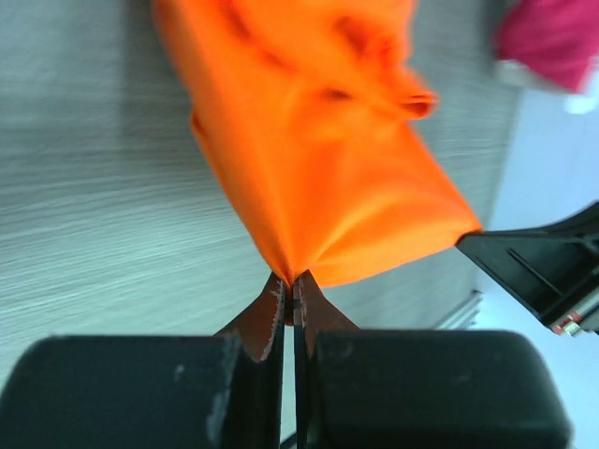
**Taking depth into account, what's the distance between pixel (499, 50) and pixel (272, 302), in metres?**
I'd say 0.475 m.

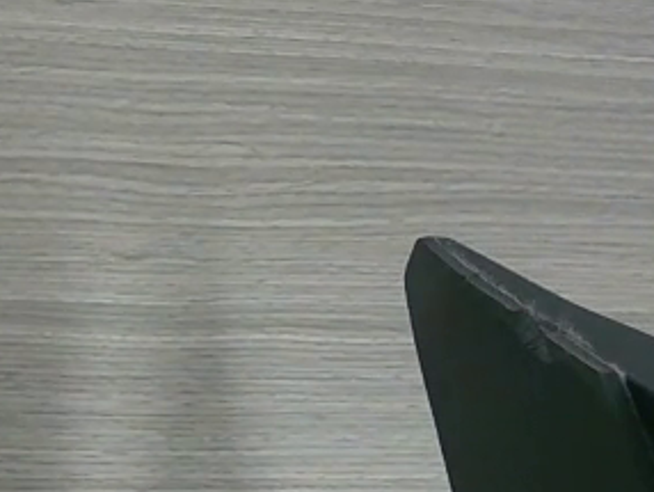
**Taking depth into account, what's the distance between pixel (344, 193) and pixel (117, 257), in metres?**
I'd say 0.077 m.

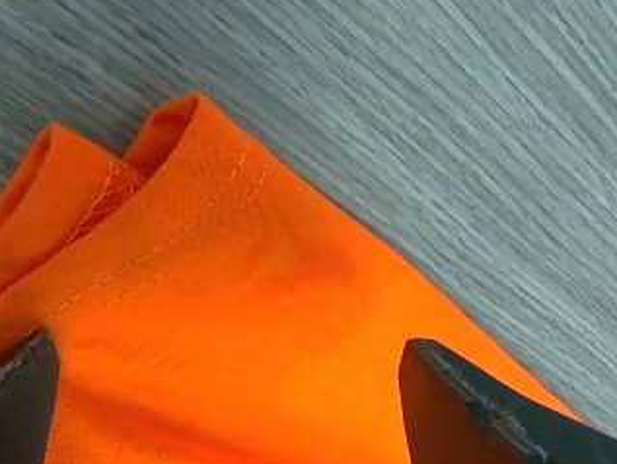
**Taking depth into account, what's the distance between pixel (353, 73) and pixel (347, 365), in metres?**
I'd say 0.068 m.

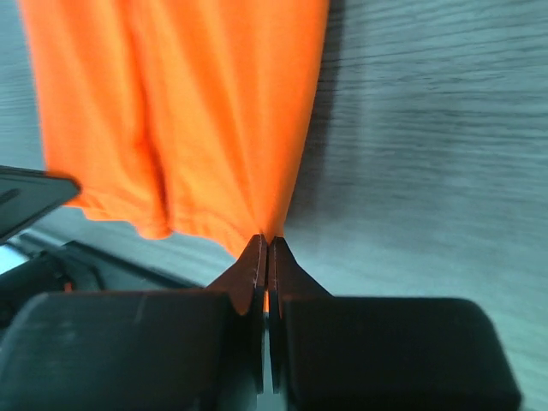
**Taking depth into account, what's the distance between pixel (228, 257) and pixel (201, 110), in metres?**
I'd say 0.100 m.

